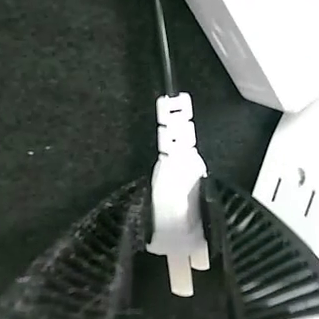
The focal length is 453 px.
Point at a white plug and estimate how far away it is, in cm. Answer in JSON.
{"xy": [177, 162], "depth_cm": 11.7}
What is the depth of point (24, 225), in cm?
11.8
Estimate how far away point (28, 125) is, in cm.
11.3
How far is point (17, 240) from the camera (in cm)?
11.8
